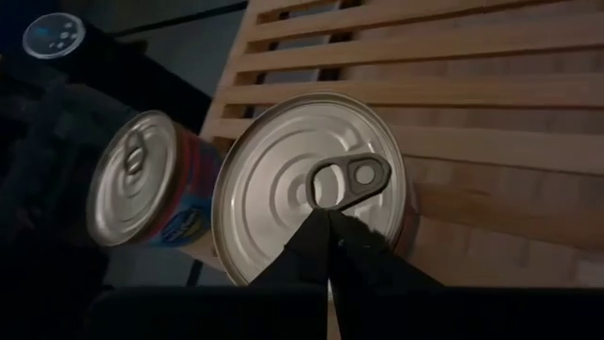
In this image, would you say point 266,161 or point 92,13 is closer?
point 266,161

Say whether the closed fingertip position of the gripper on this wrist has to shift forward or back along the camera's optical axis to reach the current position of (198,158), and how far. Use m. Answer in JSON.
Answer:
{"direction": "forward", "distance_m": 0.074}

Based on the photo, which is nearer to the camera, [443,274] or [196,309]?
[196,309]

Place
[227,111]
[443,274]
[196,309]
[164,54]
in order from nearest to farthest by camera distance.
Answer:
[196,309] < [443,274] < [227,111] < [164,54]

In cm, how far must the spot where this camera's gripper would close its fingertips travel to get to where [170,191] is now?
10.4

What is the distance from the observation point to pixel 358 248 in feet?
0.246

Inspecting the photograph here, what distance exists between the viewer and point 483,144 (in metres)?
0.141

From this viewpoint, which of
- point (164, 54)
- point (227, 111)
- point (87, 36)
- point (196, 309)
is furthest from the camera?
point (164, 54)

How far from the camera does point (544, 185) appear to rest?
0.128 metres

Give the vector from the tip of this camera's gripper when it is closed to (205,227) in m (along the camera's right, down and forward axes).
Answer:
(-0.075, 0.017, 0.091)

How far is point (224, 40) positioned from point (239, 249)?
216.5cm

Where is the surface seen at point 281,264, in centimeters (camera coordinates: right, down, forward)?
(-0.5, 2.0, 6.6)

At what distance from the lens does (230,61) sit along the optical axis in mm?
233

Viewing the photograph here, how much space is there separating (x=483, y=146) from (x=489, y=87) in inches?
1.21

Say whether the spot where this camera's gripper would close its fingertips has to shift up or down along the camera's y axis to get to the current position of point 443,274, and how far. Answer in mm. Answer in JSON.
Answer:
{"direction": "down", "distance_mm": 26}

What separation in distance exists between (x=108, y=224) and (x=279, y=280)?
0.551 feet

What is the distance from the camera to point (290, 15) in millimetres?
230

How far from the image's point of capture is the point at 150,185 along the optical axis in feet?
0.573

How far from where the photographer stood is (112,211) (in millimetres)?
185

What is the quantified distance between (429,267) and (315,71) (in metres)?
0.135

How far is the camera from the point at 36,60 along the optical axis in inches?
24.38

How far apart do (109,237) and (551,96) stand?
0.788 feet

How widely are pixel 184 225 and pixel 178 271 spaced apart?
1.595 m

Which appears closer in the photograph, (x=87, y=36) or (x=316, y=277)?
(x=316, y=277)

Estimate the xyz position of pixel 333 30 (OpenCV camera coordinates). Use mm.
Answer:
(19, -94, 201)

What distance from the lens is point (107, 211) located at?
187 millimetres

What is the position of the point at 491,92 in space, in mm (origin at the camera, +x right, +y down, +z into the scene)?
(90, -39, 146)
